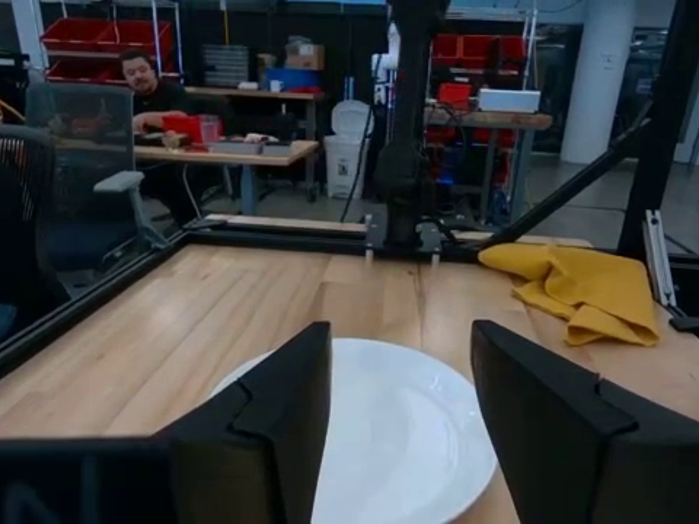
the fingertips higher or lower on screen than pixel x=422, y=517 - Higher.
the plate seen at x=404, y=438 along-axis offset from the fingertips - 8.4 inches.
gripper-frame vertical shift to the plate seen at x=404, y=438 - 8.1 inches down.
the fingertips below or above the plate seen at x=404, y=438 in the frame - Above.
